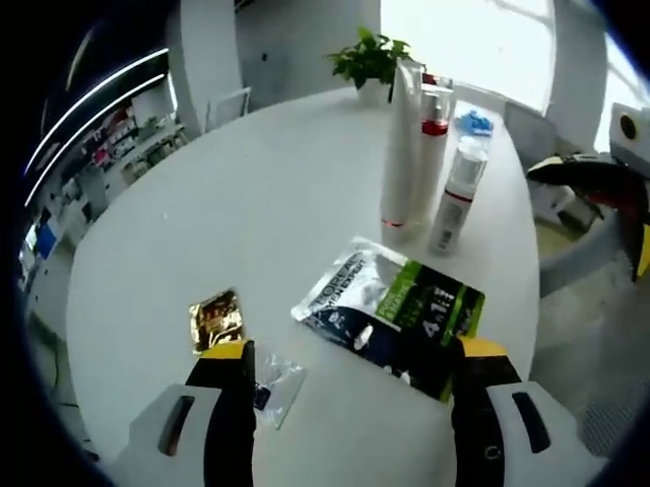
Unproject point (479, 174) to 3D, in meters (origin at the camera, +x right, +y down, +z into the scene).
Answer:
(0.114, -0.065, 0.151)

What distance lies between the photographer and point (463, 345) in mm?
84

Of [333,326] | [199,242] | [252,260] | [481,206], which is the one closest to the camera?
[333,326]

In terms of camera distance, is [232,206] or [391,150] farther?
[232,206]

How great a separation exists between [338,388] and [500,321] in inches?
6.62

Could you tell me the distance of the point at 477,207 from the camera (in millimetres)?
284

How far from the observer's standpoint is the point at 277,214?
0.927ft

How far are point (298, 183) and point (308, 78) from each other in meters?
2.534

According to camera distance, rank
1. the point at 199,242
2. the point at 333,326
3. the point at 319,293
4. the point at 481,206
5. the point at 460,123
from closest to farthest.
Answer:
1. the point at 333,326
2. the point at 319,293
3. the point at 199,242
4. the point at 481,206
5. the point at 460,123

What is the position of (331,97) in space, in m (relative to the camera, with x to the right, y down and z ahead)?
(-0.077, -0.793, 0.917)

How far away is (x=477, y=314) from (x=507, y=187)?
0.311m

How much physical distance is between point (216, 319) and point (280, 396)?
102 mm

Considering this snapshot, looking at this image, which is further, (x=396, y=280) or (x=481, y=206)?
(x=481, y=206)

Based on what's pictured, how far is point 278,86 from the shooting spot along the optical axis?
2101 mm

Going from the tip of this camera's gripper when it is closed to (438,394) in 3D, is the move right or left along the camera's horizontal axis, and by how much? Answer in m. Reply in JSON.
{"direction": "right", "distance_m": 0.077}

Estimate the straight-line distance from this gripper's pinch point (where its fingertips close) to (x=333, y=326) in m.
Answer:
0.055

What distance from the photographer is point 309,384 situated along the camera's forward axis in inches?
5.78

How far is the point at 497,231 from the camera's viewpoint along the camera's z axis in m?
0.249

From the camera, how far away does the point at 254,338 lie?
172mm

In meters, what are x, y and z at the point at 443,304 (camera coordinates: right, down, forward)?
(0.091, 0.052, 0.184)

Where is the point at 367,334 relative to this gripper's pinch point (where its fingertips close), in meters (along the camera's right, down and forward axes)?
(0.020, 0.020, 0.046)

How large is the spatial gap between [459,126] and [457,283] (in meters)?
0.643

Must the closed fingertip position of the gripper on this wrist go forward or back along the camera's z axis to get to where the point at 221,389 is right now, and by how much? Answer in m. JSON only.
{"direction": "back", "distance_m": 0.063}

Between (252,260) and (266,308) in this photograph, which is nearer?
(266,308)

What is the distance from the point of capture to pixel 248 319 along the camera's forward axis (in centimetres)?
18.5

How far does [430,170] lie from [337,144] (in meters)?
0.305

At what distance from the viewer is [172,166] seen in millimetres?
495
